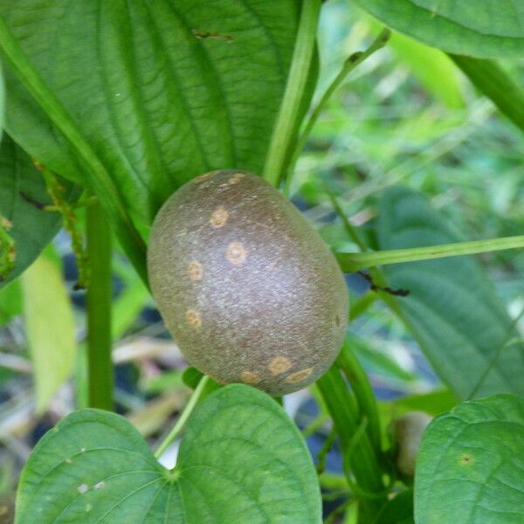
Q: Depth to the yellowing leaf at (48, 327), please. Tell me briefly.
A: I'd estimate 0.541 m.
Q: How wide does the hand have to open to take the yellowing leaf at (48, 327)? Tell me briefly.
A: Approximately 0.020 m.
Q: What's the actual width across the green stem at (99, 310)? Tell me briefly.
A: Just about 0.008 m.
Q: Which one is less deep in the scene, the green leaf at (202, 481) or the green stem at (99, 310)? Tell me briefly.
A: The green leaf, it seems.
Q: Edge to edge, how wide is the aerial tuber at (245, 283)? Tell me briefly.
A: Roughly 0.046 m.
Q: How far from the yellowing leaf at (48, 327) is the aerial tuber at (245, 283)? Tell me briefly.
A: About 0.233 m.
